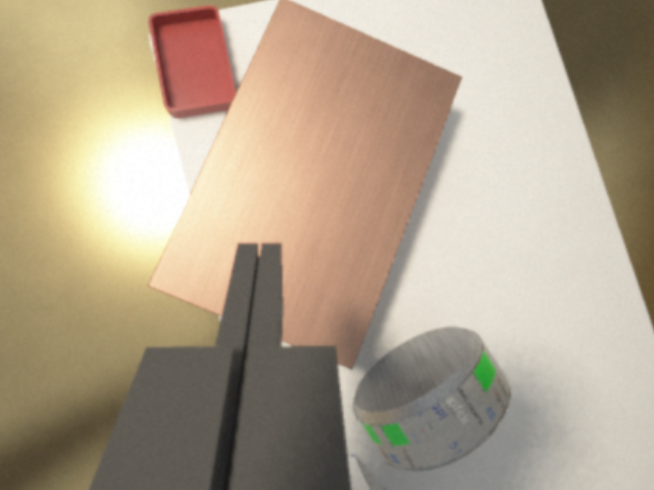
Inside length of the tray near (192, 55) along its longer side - 6.5cm
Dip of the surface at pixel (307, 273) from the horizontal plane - 0°
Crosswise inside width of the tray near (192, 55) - 4.3cm
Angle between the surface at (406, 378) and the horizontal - 90°
